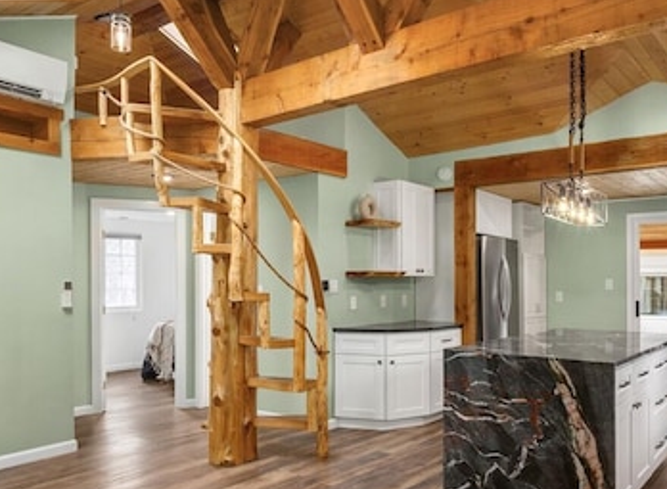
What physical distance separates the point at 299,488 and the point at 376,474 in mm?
578

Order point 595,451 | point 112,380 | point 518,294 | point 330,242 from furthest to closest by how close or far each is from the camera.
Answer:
1. point 112,380
2. point 518,294
3. point 330,242
4. point 595,451

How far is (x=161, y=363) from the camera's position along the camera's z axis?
26.4 ft

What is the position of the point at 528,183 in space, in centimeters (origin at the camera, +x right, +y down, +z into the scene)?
(198, -60, 614)

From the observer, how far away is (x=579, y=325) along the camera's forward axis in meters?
7.20

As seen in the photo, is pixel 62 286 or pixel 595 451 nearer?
pixel 595 451

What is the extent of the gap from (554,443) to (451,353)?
78 cm

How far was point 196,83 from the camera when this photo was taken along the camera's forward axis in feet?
20.3

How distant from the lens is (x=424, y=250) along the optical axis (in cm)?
629

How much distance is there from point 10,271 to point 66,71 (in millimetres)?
1500

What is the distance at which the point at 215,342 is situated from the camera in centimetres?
448

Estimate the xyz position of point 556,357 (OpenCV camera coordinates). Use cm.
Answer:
(122, 62, 317)

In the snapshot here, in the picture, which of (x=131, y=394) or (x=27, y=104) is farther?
(x=131, y=394)

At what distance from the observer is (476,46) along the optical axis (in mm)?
3324

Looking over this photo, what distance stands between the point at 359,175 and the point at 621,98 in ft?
8.33

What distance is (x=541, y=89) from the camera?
545 centimetres

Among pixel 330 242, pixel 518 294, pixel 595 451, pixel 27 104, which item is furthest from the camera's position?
pixel 518 294

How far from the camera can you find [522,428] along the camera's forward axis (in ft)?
10.5

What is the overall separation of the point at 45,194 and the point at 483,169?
394 cm

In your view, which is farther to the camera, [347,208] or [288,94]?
[347,208]

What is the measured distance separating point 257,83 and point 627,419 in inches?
132

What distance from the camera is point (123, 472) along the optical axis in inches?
161

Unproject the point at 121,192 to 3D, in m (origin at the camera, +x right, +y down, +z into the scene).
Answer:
(-2.20, -0.51, 6.51)
